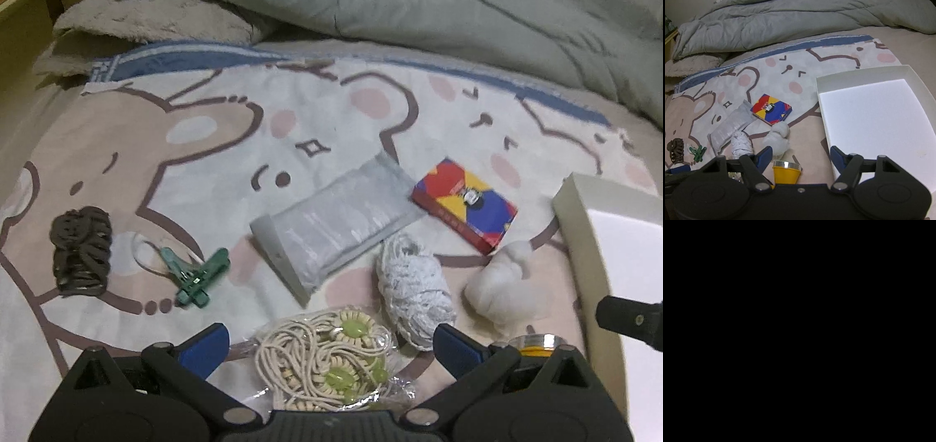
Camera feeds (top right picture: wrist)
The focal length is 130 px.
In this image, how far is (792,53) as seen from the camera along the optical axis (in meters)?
0.403

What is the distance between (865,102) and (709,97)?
0.499 meters

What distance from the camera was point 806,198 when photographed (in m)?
0.047

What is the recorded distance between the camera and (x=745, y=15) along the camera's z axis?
520mm

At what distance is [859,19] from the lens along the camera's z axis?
488 millimetres

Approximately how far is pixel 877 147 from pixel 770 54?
43.4 cm

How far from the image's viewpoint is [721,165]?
6.8 cm

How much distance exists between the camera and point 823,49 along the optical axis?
39.6cm

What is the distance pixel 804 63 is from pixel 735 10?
1.882 ft

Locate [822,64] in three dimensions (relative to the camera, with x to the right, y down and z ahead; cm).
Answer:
(6.6, -13.6, 37.4)

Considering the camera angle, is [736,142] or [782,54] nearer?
[736,142]

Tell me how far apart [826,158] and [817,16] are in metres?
0.573

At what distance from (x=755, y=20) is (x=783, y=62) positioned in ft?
1.127

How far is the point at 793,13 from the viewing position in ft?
1.601

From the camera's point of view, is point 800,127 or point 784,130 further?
point 800,127

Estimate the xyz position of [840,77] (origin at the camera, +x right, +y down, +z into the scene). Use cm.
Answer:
(9.1, -7.6, 28.8)

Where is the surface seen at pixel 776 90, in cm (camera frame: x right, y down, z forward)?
(-6.6, -5.5, 35.6)

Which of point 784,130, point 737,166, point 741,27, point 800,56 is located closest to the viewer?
point 737,166

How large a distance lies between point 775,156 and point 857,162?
189mm

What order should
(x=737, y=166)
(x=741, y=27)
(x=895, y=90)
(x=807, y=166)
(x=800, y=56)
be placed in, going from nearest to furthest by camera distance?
(x=737, y=166) → (x=807, y=166) → (x=895, y=90) → (x=800, y=56) → (x=741, y=27)

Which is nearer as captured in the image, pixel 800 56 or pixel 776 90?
pixel 776 90

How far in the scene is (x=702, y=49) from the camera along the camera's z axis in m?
0.452

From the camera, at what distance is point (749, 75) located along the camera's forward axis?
39.3 cm
